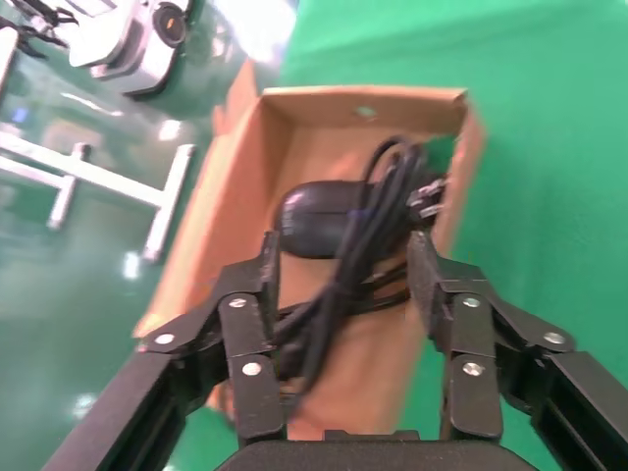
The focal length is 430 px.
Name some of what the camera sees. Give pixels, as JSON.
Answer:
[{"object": "black mouse", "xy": [321, 219]}, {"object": "brown cardboard box", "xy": [227, 187]}, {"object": "coiled black power cord", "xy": [379, 210]}]

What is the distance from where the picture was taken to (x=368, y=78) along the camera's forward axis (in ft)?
1.137

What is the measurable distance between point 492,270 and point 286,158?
196 mm

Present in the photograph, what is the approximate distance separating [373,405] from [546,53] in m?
0.254

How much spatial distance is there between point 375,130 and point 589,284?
0.180 metres

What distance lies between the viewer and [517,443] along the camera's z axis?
0.234 m

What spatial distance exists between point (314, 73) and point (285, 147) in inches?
2.91

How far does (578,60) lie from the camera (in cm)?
25.8

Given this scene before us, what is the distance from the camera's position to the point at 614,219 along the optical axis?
23.1cm

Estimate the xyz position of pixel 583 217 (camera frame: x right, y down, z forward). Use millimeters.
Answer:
(154, -10, 240)

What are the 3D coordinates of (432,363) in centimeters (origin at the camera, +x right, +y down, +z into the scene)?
(7.6, 8.2, 27.2)

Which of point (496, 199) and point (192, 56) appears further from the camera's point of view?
point (192, 56)

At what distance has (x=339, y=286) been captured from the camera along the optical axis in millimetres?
284

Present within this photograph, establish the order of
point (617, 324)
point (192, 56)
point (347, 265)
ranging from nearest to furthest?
point (617, 324)
point (347, 265)
point (192, 56)

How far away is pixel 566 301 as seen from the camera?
0.237m

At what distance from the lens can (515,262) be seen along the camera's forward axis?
257 millimetres

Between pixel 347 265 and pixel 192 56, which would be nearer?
pixel 347 265

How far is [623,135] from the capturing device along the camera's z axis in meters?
0.237
